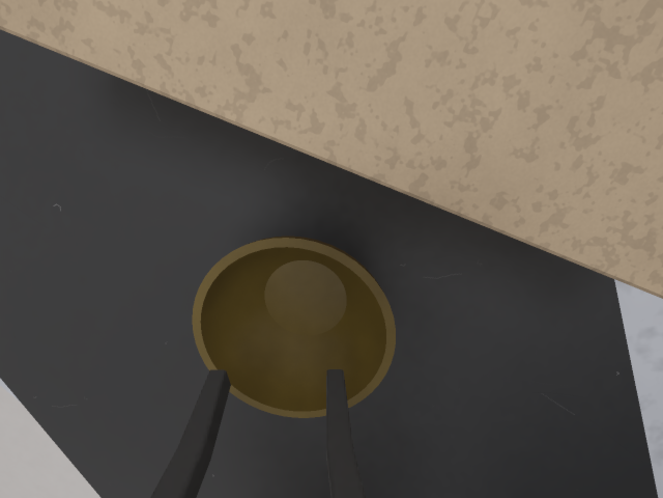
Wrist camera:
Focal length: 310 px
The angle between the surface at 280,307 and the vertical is 90 degrees.
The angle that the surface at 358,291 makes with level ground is 57 degrees.
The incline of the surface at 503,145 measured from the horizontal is 0 degrees.
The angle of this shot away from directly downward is 19 degrees.
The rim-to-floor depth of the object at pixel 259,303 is 3.7cm.
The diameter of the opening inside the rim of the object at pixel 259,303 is 8.4cm.
